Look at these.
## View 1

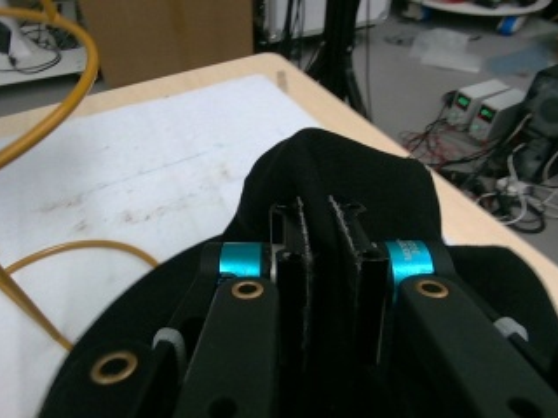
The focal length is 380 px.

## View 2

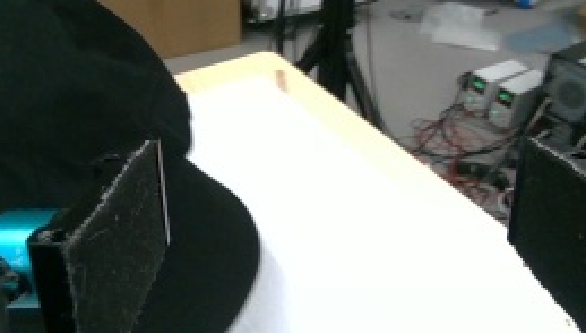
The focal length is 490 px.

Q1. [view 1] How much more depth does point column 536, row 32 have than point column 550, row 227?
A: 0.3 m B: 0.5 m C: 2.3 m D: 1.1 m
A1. D

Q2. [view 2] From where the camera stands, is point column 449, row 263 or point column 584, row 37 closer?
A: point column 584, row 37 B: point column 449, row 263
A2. B

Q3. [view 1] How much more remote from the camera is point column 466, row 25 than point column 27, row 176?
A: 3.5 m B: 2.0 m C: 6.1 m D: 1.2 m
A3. B

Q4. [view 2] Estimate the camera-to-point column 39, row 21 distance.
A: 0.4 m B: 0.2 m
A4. B

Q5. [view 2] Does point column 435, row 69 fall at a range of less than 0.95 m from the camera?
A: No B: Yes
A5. A

